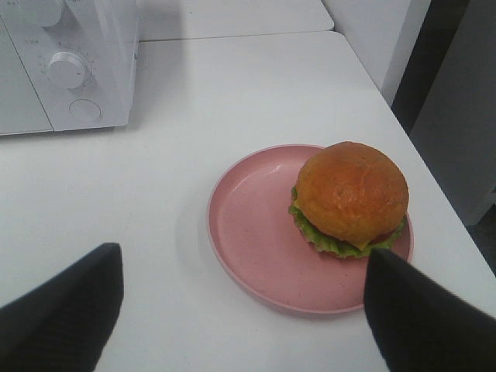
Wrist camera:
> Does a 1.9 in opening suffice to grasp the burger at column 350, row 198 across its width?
No.
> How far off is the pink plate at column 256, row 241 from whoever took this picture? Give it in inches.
Approx. 15.1 in.
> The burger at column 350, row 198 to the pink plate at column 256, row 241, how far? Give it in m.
Approx. 0.113 m.
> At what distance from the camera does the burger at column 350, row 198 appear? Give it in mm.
Approx. 314 mm.
